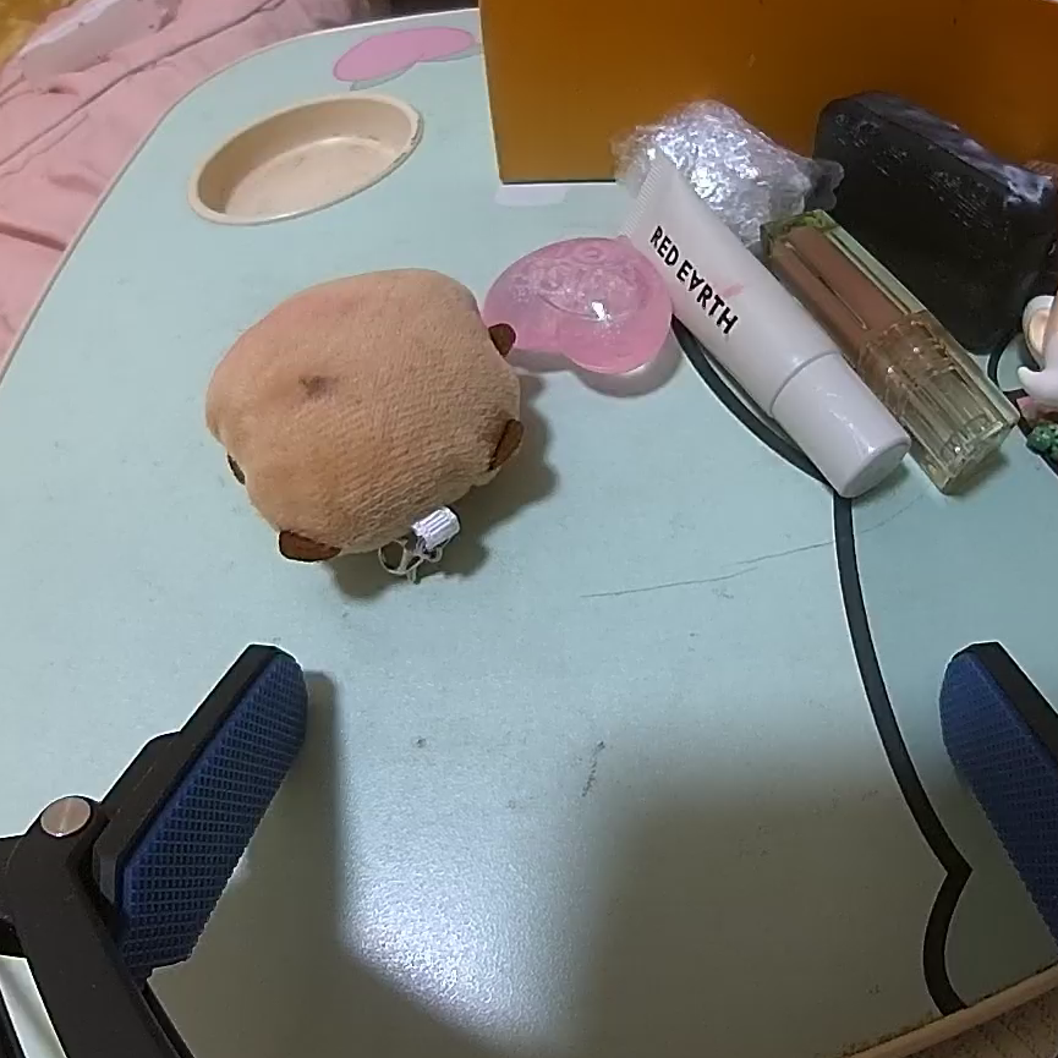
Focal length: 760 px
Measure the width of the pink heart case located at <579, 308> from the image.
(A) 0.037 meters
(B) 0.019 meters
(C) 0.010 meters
A
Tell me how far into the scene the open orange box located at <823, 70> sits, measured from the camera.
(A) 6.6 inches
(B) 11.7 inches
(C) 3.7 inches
A
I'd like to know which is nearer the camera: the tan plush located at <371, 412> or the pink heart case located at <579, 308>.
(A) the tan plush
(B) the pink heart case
A
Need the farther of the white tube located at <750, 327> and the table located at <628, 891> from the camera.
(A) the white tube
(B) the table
A
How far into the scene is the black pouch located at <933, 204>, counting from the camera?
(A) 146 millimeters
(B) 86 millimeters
A
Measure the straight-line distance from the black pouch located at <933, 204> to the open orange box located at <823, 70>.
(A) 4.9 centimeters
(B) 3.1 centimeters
A
